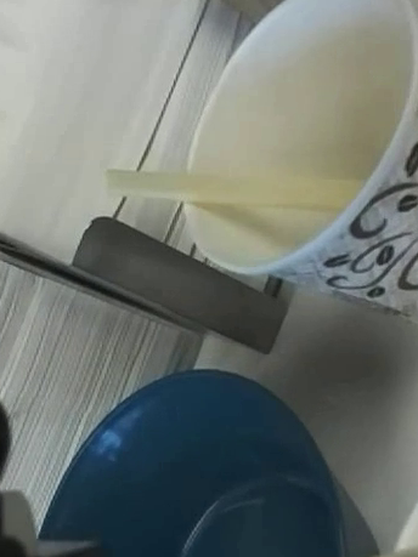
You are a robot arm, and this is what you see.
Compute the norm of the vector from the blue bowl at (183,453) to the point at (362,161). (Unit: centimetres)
approximately 14.2 centimetres
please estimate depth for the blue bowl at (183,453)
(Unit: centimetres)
approximately 37.2 centimetres
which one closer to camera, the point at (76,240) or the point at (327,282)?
the point at (327,282)
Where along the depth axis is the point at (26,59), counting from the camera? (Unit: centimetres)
approximately 44.4 centimetres
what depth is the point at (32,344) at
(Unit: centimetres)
approximately 39.4 centimetres
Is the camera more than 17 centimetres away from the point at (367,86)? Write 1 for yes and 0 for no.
1
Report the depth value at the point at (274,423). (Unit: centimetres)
approximately 30.8 centimetres
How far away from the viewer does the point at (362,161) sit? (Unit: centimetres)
approximately 30.6 centimetres
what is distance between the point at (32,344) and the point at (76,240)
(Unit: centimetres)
approximately 6.4 centimetres
